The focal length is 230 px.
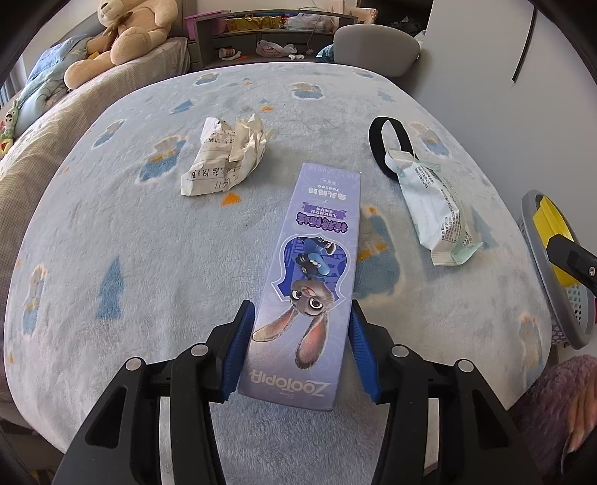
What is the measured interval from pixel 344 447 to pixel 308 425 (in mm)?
26

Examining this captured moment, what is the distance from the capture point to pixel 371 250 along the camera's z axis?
0.525 feet

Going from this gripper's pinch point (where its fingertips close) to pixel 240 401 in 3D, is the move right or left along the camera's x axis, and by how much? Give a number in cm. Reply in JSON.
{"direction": "left", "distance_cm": 3.3}

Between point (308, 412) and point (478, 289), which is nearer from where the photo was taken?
point (308, 412)

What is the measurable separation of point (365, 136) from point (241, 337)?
0.822 feet

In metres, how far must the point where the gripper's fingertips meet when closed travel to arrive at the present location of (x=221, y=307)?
0.048

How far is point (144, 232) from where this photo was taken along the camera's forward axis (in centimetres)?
15.6

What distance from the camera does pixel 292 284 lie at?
0.110 meters

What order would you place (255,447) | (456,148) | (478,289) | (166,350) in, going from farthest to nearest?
1. (456,148)
2. (478,289)
3. (166,350)
4. (255,447)

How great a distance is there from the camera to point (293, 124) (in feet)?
0.785

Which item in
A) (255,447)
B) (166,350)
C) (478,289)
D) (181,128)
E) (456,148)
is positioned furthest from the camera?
(456,148)

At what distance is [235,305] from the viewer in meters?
0.134

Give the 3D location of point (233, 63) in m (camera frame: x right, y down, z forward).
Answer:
(-0.344, -0.997, 0.845)

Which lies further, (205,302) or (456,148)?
(456,148)

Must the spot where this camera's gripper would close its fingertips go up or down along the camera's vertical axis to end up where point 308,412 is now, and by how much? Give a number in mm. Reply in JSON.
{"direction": "down", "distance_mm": 52}

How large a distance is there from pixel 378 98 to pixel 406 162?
253 millimetres

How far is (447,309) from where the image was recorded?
0.140m

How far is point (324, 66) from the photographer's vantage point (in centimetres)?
40.2

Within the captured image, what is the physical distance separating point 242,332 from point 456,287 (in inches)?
6.20

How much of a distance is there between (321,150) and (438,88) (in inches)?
30.89

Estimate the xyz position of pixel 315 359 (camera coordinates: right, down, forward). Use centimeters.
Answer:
(0.7, 4.6, 9.4)

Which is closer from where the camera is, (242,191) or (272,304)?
(272,304)

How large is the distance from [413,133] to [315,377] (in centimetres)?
31.7

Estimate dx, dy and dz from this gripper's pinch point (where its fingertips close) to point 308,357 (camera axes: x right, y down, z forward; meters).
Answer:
(0.004, 0.011, -0.037)

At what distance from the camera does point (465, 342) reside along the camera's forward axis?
12.7 cm

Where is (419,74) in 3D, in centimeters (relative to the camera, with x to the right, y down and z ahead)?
(49.4, -74.8, 62.8)

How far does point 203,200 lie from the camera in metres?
0.174
